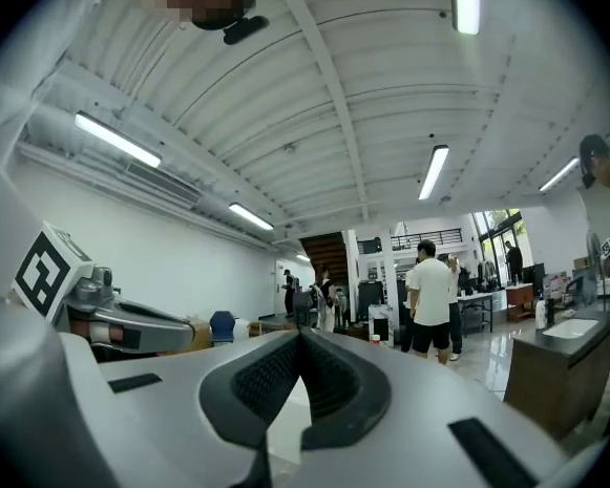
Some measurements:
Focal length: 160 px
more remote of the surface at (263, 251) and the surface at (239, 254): surface at (263, 251)
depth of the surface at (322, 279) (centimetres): 292
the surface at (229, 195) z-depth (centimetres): 260
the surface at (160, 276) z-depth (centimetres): 216
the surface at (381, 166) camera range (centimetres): 207
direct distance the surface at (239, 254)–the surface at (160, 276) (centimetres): 203
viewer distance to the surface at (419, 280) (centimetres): 148
